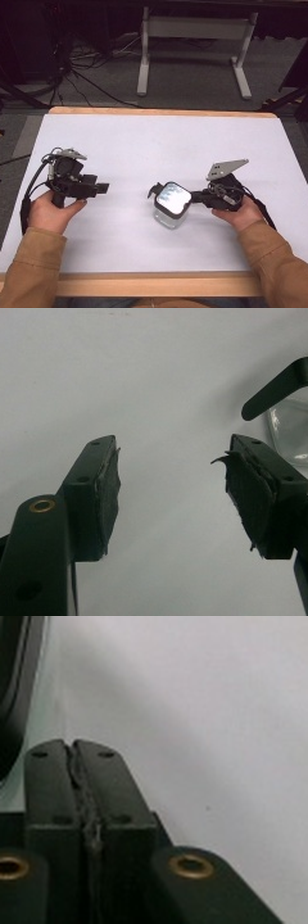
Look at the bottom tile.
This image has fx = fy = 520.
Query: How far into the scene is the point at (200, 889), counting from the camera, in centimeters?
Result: Roughly 6.7 cm.
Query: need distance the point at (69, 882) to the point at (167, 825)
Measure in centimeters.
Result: ~8.2 cm
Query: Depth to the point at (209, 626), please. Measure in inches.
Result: It's 7.5 in away.
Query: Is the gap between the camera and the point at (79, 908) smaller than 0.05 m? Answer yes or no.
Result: No
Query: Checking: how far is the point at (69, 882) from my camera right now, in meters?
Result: 0.075 m.
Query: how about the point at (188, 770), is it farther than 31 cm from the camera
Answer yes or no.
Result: No
